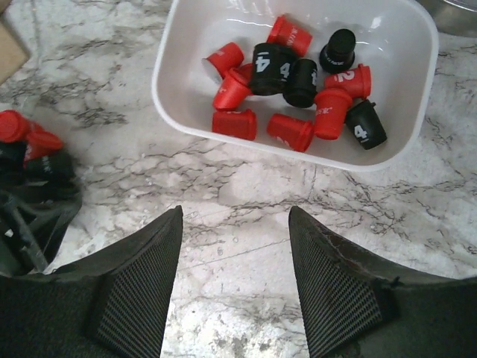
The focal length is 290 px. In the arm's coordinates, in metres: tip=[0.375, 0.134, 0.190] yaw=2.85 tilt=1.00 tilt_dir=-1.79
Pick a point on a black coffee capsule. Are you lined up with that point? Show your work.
Black coffee capsule: at (363, 122)
Where the gripper would land, going straight down: (254, 216)
Error right in the image ≈ 0.111 m
Error up in the image ≈ 0.090 m
Image right, in the arm's axes = (cos(yaw), sin(yaw)) = (cos(2.85), sin(2.85)) = (-0.958, 0.287)
Image up, in the arm's axes = (-sin(yaw), cos(yaw)) = (-0.287, -0.958)
Move = error right * image right + error up * image up = 0.111 * (-0.958, 0.287) + 0.090 * (-0.287, -0.958) = (-0.132, -0.054) m
Goal = tip + move = (0.375, 0.134) + (-0.132, -0.054) = (0.243, 0.080) m
Length of the move = sqrt((-0.132)^2 + (-0.054)^2) = 0.143 m
Lined up (within 0.02 m)? 0.143 >= 0.02, so no
